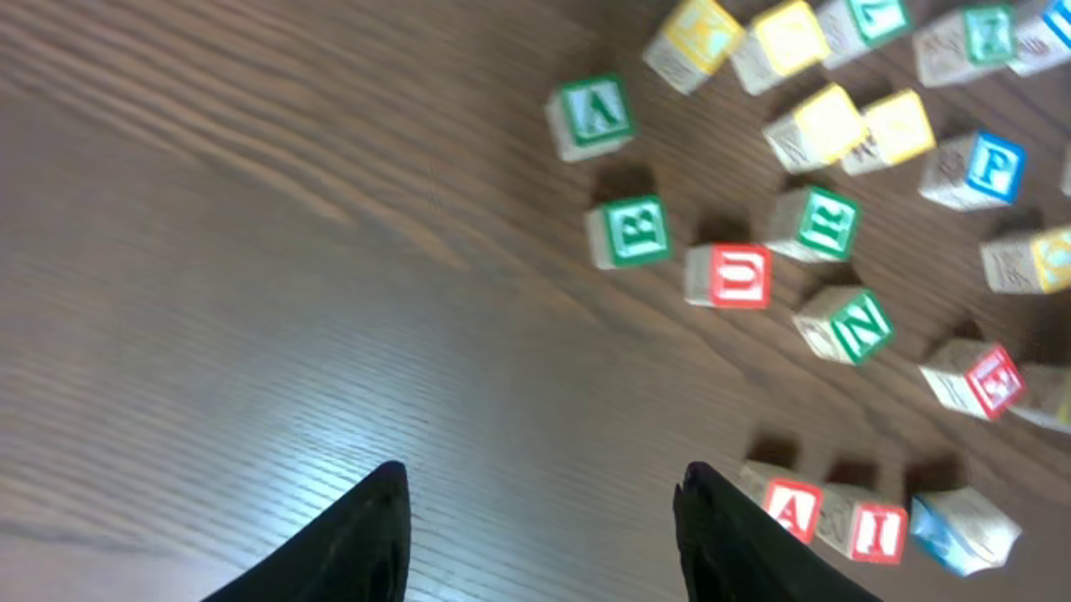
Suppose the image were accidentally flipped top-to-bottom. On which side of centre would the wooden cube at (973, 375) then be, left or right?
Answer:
Right.
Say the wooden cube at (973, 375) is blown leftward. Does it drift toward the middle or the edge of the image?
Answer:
The middle.
